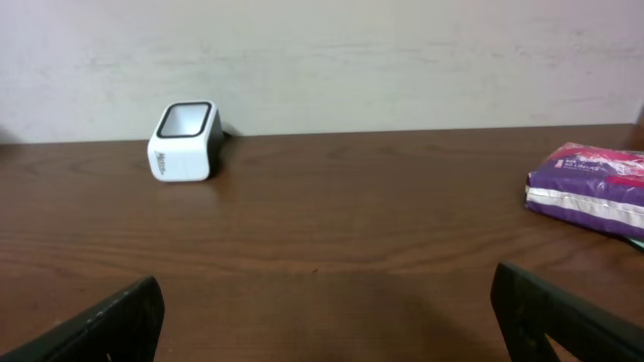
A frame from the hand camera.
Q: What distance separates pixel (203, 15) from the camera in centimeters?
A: Pixel (203, 15) lies at roughly 50 centimetres from the camera.
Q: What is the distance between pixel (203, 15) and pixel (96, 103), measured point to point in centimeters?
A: The actual distance between pixel (203, 15) and pixel (96, 103) is close to 26 centimetres.
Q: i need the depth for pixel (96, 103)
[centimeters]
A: The distance from the camera to pixel (96, 103) is 58 centimetres.
